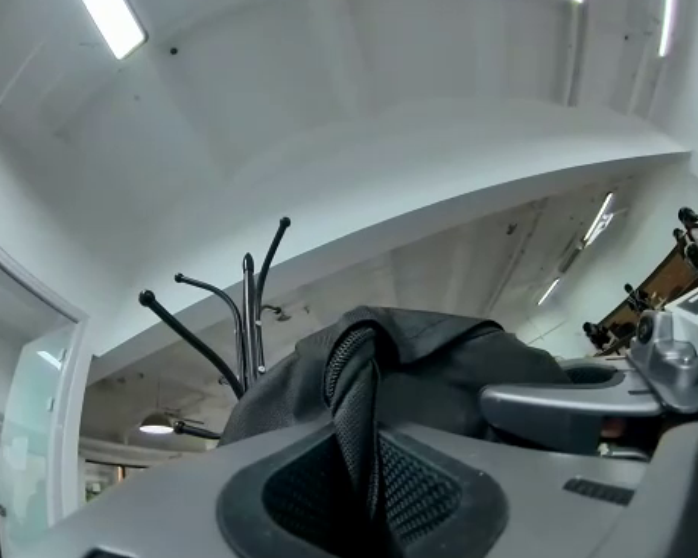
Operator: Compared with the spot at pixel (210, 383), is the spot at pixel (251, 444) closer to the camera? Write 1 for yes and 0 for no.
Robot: 1
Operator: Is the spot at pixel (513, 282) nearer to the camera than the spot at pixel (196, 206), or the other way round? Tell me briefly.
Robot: Going with the spot at pixel (196, 206).
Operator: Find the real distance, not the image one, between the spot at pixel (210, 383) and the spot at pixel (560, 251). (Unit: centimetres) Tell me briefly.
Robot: Around 774 cm, point to point.
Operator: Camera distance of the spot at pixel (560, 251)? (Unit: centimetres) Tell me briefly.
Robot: Roughly 409 cm from the viewpoint.
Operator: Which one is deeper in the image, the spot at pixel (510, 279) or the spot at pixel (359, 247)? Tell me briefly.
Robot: The spot at pixel (510, 279) is the farther one.
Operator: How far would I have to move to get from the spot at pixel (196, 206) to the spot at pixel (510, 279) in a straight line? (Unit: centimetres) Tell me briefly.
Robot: Around 556 cm, point to point.
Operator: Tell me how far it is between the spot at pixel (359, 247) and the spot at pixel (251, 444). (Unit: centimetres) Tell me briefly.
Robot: Roughly 109 cm in a straight line.
